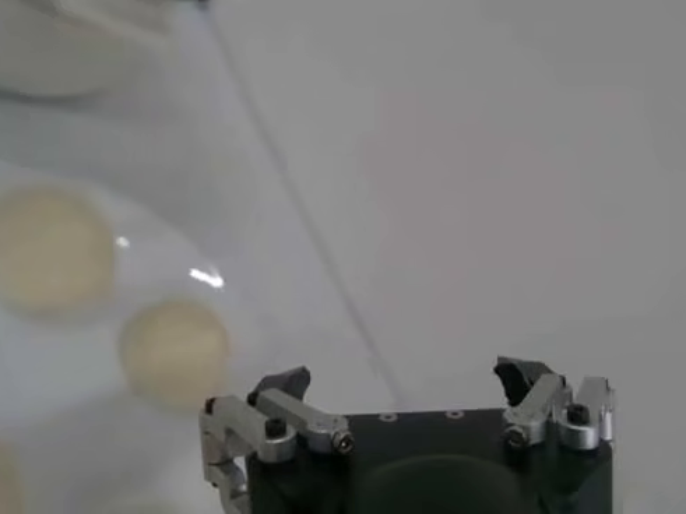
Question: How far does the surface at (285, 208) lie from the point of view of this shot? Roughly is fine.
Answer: Looks like 64 cm.

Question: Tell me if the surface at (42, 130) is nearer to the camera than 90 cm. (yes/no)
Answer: Yes

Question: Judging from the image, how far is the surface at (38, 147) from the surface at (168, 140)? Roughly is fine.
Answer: Around 15 cm.

